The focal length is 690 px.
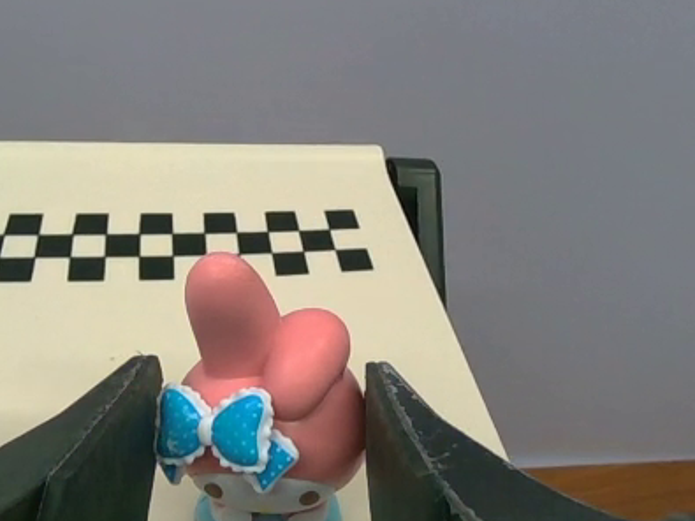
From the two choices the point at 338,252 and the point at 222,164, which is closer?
the point at 338,252

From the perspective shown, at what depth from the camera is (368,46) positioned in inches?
16.27

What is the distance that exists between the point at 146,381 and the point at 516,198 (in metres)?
0.413

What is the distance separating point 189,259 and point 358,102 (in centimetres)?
22.2

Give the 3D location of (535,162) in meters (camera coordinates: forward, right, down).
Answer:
(0.486, 0.130, -0.068)

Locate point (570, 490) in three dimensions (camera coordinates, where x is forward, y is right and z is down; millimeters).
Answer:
(712, 227, 234)

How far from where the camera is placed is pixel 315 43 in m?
0.407

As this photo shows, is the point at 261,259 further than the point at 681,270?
No

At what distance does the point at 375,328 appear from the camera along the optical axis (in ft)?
0.767

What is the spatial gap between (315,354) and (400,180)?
0.609ft

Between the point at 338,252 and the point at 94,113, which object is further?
the point at 94,113

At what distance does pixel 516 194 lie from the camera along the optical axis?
0.502 m

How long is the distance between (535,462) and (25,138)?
0.584 meters

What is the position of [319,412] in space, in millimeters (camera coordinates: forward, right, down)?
(136, -6, 30)

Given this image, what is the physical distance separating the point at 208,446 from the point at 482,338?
48.8 cm

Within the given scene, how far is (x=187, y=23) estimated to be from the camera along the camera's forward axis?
0.388 m

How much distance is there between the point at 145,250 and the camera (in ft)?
0.812

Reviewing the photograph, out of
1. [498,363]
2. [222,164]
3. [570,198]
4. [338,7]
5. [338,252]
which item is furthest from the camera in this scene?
[498,363]

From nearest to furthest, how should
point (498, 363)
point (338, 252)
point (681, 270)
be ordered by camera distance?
1. point (338, 252)
2. point (681, 270)
3. point (498, 363)

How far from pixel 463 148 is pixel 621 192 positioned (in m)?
0.133

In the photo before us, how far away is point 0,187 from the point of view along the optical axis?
0.852ft

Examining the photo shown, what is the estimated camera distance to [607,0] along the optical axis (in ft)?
1.372

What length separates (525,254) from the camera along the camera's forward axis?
1.775ft
